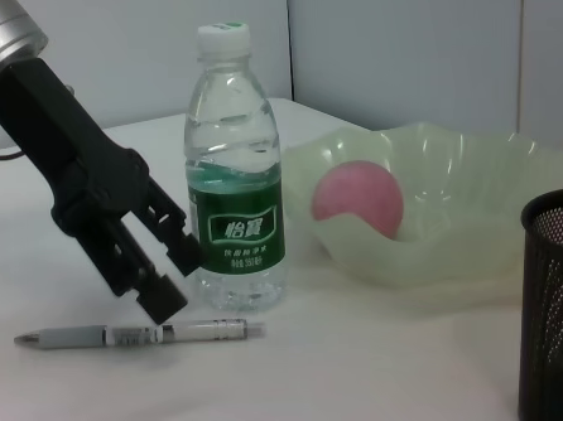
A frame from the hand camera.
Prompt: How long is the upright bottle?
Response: Approx. 7.1 in.

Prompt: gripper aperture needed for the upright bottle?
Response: Approx. 2.3 in.

